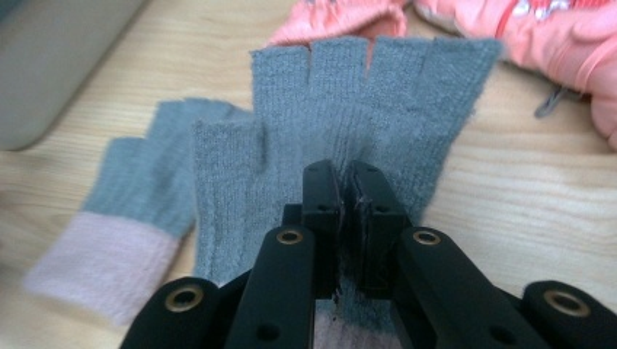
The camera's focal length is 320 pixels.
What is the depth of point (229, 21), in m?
0.31
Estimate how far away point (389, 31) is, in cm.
19.9
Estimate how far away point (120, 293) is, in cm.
17.0
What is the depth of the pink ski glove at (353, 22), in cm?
21.2
